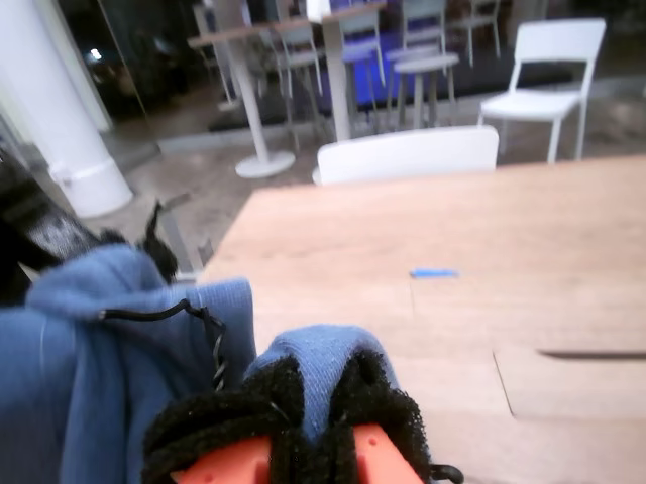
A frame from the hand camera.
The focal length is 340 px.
How far back from the lens is the spot at pixel (186, 74)? Answer: Roughly 3764 millimetres.
the spot at pixel (612, 89) or the spot at pixel (548, 262) nearer to camera Answer: The spot at pixel (548, 262).
i need the depth for the spot at pixel (298, 311) Answer: Roughly 579 millimetres.
